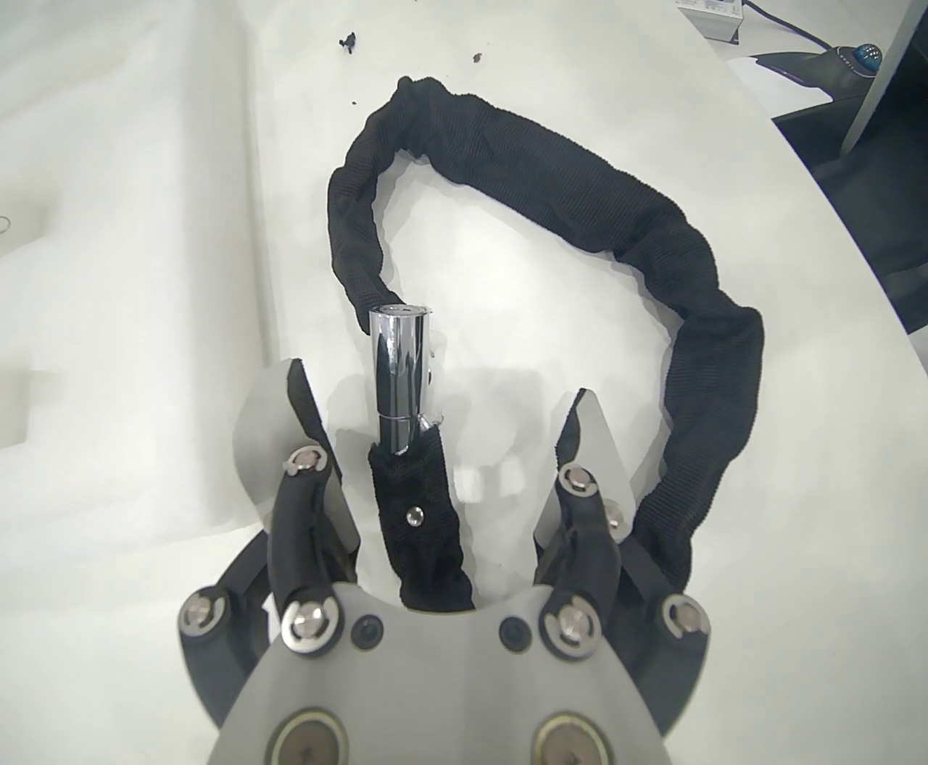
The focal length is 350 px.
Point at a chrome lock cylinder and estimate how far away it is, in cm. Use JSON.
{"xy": [401, 374], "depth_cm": 11.0}
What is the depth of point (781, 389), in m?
0.136
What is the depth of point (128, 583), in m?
0.139
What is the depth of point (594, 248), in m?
0.145
